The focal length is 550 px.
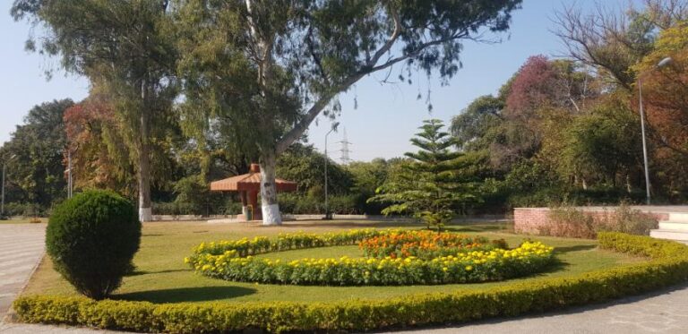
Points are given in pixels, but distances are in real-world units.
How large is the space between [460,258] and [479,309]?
10.8 ft

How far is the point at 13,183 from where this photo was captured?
5759 centimetres

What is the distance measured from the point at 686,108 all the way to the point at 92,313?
28.6 metres

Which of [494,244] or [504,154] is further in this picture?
[504,154]

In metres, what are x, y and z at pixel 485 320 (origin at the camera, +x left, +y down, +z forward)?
(-1.90, 2.06, 7.45)

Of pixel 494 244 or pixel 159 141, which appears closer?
pixel 494 244

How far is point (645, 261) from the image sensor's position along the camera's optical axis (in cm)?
1046

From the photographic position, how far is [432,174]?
21641 mm

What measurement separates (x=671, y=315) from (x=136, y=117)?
29372mm

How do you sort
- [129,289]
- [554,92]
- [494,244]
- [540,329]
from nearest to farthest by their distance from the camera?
1. [540,329]
2. [129,289]
3. [494,244]
4. [554,92]

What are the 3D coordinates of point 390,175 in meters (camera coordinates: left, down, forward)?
(-3.13, 0.55, 37.56)

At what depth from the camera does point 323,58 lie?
26672 millimetres

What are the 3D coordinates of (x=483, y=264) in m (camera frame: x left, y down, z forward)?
(-2.47, 1.73, 9.79)

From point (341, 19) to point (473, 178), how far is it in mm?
9727

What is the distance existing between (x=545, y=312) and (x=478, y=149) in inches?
1482

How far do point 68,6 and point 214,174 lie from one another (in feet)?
65.9

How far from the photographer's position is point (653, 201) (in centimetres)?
2989

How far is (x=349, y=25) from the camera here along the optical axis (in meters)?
27.1

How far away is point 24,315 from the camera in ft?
26.3

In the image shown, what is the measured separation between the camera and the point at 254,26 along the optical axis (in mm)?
26453

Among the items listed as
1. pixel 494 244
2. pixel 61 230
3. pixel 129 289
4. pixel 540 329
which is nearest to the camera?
pixel 540 329

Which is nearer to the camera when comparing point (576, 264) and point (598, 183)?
point (576, 264)

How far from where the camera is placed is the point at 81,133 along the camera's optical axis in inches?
1732
